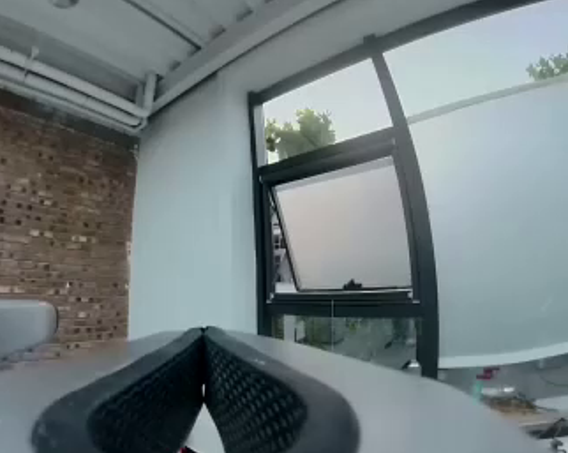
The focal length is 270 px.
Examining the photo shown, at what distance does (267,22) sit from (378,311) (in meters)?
1.716

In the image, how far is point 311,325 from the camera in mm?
1674

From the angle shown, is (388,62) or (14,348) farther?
(388,62)

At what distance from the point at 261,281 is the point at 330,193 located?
67.9 centimetres

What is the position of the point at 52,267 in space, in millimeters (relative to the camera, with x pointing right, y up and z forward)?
(-1543, -329, 1374)

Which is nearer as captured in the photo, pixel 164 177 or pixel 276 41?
pixel 276 41

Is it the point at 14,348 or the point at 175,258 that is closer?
the point at 14,348

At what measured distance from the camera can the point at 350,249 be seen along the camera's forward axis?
1.714 m

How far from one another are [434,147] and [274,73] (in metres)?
1.120

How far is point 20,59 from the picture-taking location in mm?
905

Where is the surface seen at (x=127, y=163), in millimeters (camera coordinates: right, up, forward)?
(-1339, 545, 1995)

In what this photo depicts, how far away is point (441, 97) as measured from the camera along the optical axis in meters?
1.307

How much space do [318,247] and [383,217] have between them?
0.457m

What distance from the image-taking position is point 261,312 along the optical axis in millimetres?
1595

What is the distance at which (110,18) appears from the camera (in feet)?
3.843

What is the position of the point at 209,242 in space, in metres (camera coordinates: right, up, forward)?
(-0.435, -0.099, 1.531)

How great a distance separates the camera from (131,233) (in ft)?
6.480

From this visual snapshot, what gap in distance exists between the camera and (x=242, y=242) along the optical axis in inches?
61.15

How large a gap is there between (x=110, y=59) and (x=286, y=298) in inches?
84.59

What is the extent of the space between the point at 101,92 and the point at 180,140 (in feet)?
2.263

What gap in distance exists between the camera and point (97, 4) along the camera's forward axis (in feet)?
3.417
